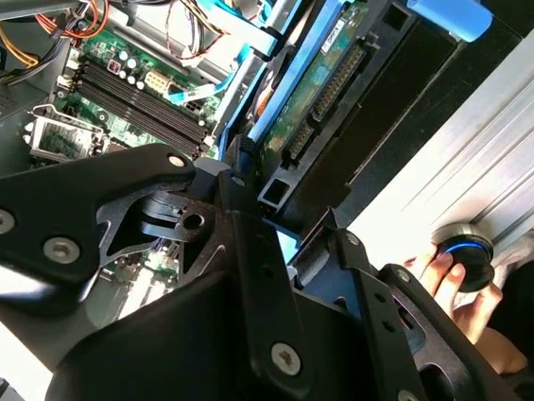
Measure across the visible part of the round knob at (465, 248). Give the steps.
Real size ≈ 7.5 cm
Endpoints: (450, 223), (487, 285)
Size in the image = sqrt((487 - 450)^2 + (285 - 223)^2) = 72 px
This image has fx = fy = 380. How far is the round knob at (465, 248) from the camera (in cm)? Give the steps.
Distance = focal length * real size / size in the image = 380 * 7.5 / 72 = 39.6 cm
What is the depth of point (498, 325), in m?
0.616
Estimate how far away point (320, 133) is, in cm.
12.1
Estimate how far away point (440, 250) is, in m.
0.415
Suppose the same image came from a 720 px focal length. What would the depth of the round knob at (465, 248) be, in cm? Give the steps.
Distance = focal length * real size / size in the image = 720 * 7.5 / 72 = 75.0 cm
